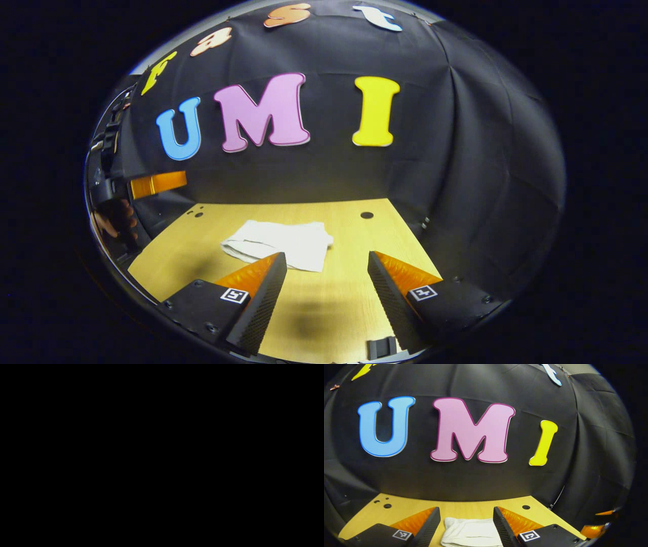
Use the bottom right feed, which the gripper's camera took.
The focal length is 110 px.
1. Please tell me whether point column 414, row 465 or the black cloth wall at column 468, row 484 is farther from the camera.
The black cloth wall at column 468, row 484
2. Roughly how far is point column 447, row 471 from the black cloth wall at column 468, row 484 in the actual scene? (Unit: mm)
136 mm
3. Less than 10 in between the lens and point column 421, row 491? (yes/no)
No
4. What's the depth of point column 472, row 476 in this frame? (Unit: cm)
54.1 cm
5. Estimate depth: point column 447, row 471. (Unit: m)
0.497 m
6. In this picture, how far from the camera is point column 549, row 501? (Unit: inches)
32.8 in
